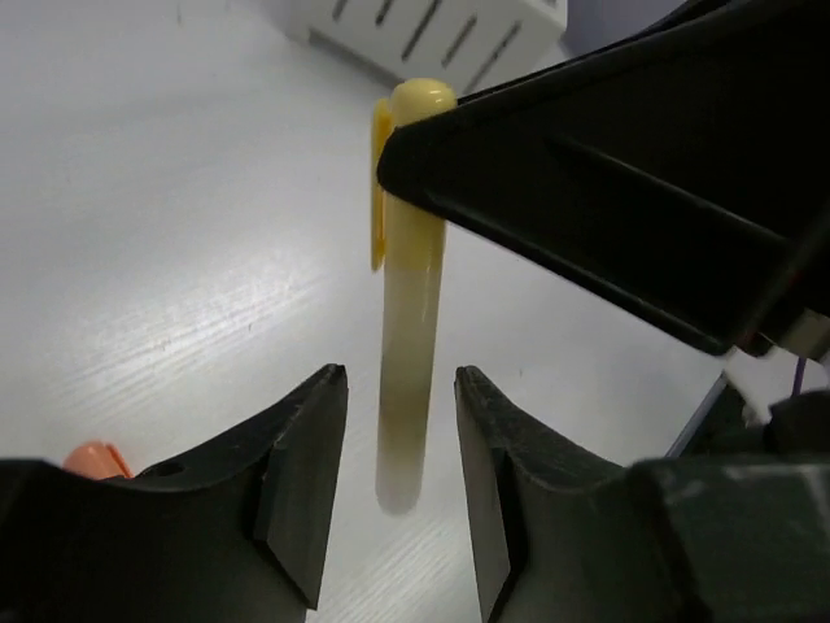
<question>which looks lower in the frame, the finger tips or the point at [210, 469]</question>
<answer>the point at [210, 469]</answer>
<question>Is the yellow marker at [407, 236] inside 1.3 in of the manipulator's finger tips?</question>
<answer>no</answer>
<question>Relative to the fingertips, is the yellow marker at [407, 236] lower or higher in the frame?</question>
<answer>higher</answer>
